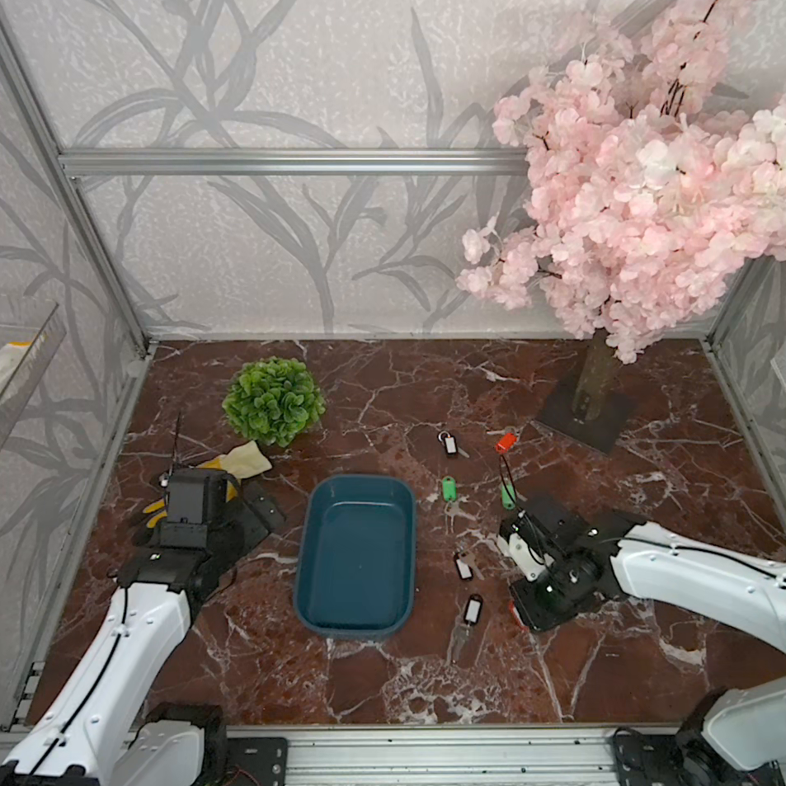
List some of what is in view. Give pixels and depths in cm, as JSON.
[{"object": "pink blossom tree crown", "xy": [632, 233], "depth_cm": 67.0}, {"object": "brown tree trunk", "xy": [587, 402], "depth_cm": 105.4}, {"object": "green ball potted plant", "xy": [275, 401], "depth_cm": 95.8}, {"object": "dark metal base plate", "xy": [604, 431], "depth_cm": 108.4}]
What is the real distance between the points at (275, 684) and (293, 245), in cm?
72.2
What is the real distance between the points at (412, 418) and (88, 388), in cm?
59.2
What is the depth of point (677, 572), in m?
0.55
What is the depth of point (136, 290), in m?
1.18
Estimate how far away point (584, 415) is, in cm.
108.5
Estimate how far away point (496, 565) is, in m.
0.92
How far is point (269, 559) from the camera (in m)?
0.93
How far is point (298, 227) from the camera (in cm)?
108.1
